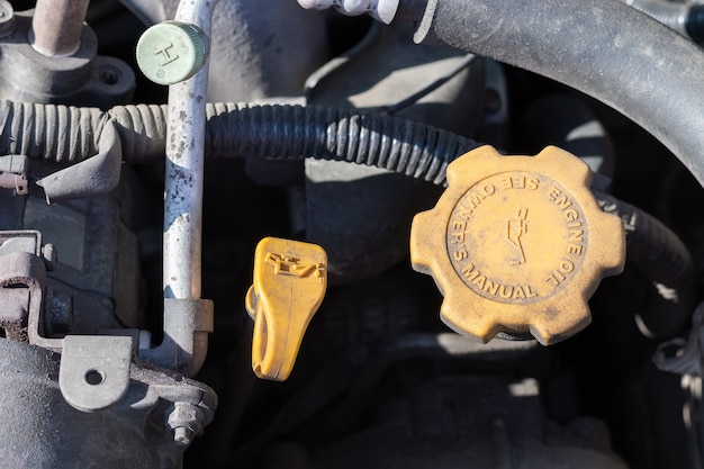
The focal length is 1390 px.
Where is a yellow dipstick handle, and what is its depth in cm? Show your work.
Pixel: (283, 301)
Edges: (269, 378), (295, 241)
Span in pixels = √((295 - 269)² + (378 - 241)²) = 139 px
Actual span ≈ 4.7 cm
Depth = focal length · actual span / span in pixels = 1390 · 4.7 / 139 = 47.0 cm
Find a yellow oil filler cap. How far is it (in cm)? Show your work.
Pixel: (516, 245)
Edges: (411, 241), (624, 247)
Span in pixels = √((624 - 411)² + (247 - 241)²) = 213 px
Actual span ≈ 7.4 cm
Depth = focal length · actual span / span in pixels = 1390 · 7.4 / 213 = 48.3 cm
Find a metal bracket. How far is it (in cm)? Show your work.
Pixel: (95, 370)
Edges: (73, 406), (115, 336)
Span in pixels = √((115 - 73)² + (406 - 336)²) = 82 px
Actual span ≈ 2.7 cm
Depth = focal length · actual span / span in pixels = 1390 · 2.7 / 82 = 45.8 cm
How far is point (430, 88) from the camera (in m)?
0.598
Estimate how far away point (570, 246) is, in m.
0.477
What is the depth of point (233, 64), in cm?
58.6
